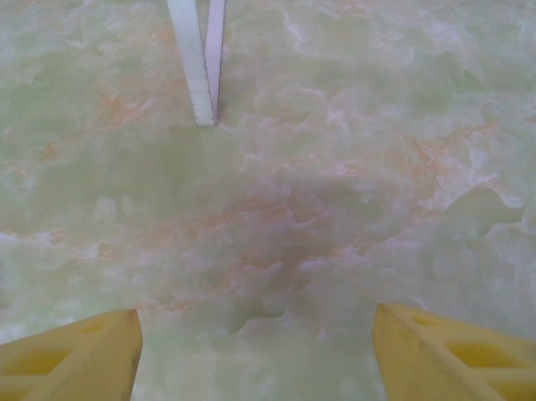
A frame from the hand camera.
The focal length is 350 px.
- From the wrist camera, does the white shelf leg at (190, 46) show up left or right of the gripper?
- Left.
- How far should I advance the hand so its fingertips are level with the white shelf leg at (190, 46)?
- 10.6 centimetres.
- Up or down in the image to point at the white shelf leg at (190, 46)?
- Up.
